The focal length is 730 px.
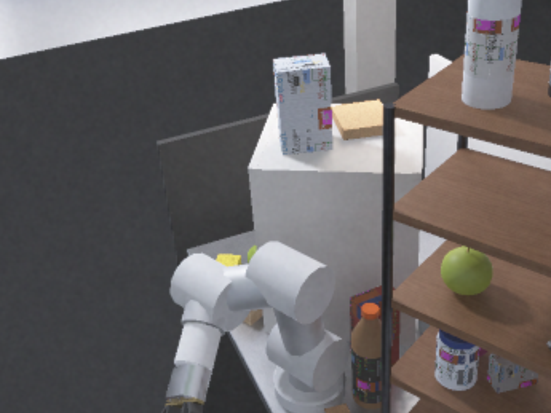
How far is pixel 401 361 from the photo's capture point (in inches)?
48.74

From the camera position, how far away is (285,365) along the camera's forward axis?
135.5 cm

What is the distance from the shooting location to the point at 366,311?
1287 millimetres

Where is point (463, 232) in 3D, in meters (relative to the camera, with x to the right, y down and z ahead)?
(0.248, 0.033, 0.983)

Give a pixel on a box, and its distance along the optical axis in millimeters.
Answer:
(304, 104), 1326 millimeters

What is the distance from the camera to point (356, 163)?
133.5 centimetres

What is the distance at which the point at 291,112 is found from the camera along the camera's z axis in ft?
4.369

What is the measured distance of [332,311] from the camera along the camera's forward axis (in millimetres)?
1500

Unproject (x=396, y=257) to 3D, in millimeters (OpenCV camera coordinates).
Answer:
(228, 96, 1398)

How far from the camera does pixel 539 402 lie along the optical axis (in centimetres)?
115.2

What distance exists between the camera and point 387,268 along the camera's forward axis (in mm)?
1087
